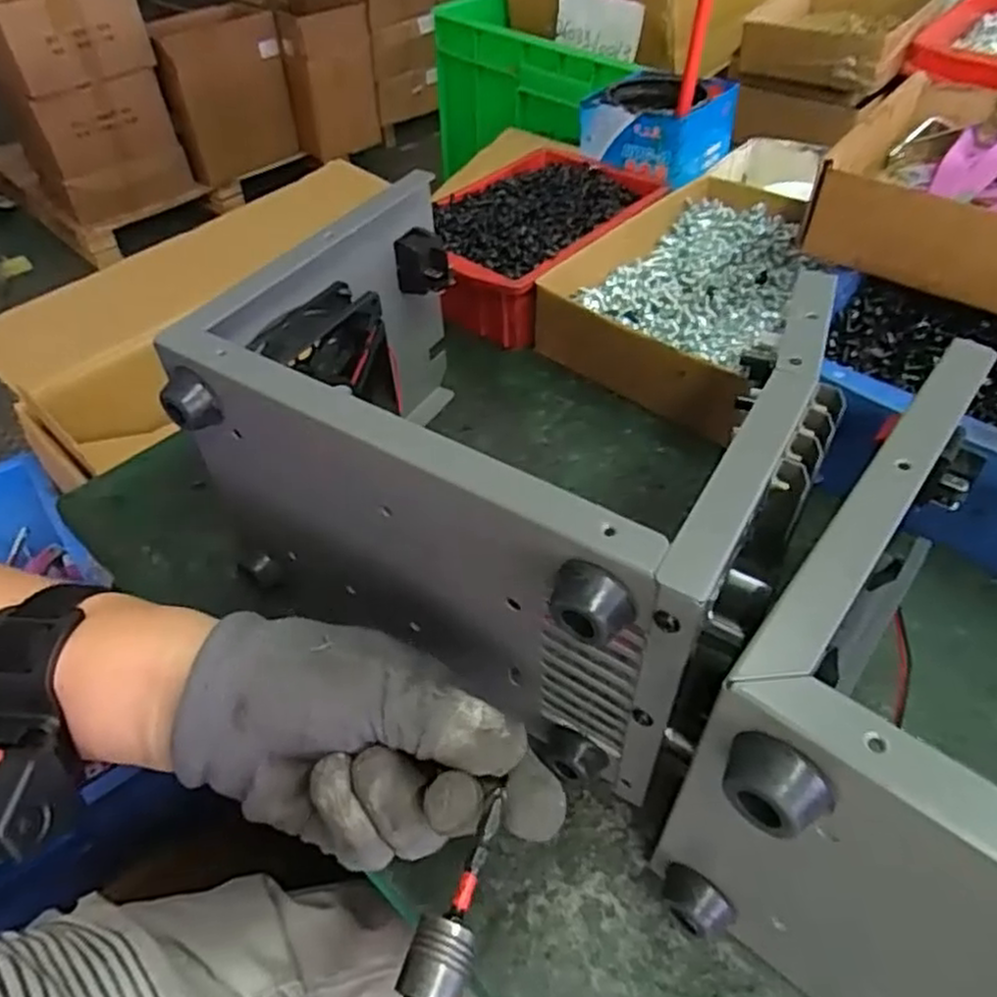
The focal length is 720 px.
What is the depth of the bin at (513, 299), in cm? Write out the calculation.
Edge pixels: (597, 162), (453, 326)
Physical size ≈ 17.2 cm
Apparent size = √((597 − 453)² + (326 − 162)²) = 218 px
Depth = focal length × physical size / apparent size = 720 × 17.2 / 218 = 56.8 cm
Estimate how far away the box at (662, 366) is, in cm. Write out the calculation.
Edge pixels: (711, 174), (636, 405)
Physical size ≈ 17.4 cm
Apparent size = √((711 − 636)² + (405 − 174)²) = 243 px
Depth = focal length × physical size / apparent size = 720 × 17.4 / 243 = 51.6 cm
